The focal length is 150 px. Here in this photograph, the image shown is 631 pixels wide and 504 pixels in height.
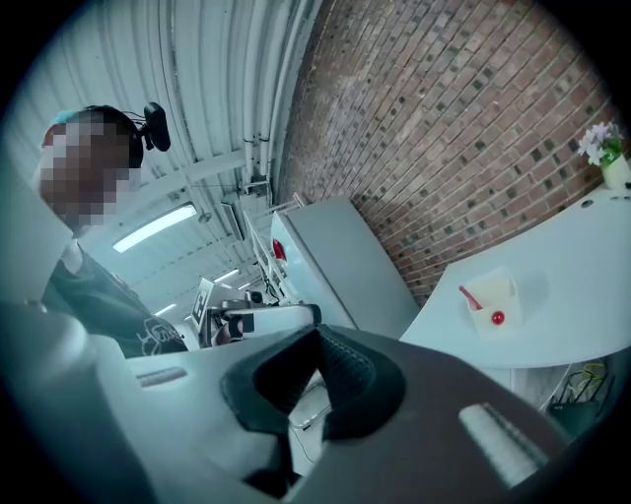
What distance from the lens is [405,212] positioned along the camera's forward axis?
0.79 m

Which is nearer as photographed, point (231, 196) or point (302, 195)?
point (302, 195)

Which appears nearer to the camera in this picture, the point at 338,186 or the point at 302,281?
the point at 302,281

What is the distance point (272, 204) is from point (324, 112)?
5.931 feet

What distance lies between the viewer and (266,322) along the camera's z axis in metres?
0.13

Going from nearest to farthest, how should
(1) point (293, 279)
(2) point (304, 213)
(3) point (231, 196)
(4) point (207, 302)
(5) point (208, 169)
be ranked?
(4) point (207, 302), (2) point (304, 213), (1) point (293, 279), (5) point (208, 169), (3) point (231, 196)

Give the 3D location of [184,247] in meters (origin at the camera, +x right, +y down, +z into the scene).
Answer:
(-2.635, -0.077, 2.442)

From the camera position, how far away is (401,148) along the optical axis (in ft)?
2.06

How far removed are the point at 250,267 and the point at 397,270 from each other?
3.92 meters

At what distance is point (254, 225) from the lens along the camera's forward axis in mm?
1349

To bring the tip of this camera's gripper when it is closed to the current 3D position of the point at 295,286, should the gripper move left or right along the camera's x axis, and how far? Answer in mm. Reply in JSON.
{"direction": "left", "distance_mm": 148}

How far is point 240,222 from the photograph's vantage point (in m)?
2.56

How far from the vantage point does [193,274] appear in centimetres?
312.3

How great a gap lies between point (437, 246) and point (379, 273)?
379 millimetres

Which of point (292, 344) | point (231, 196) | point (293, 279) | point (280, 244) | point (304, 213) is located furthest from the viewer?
point (231, 196)

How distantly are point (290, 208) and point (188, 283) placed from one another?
151.04 inches

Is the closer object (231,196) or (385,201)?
(385,201)

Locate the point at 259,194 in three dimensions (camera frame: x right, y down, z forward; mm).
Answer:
(-856, -880, 2133)

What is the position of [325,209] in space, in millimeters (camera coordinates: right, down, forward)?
(68, -273, 936)

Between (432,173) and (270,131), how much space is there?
4.767ft

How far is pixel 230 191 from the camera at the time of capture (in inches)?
83.46

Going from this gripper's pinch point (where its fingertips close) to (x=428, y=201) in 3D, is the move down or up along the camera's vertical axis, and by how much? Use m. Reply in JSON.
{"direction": "up", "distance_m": 0.316}

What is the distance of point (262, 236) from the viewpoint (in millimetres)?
1324

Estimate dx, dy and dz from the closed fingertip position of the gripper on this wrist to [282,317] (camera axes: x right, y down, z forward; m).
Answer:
(-0.024, 0.009, 0.025)

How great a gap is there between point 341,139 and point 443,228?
34.45 inches

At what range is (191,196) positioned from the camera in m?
1.53

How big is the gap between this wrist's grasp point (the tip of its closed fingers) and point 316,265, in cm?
66.7
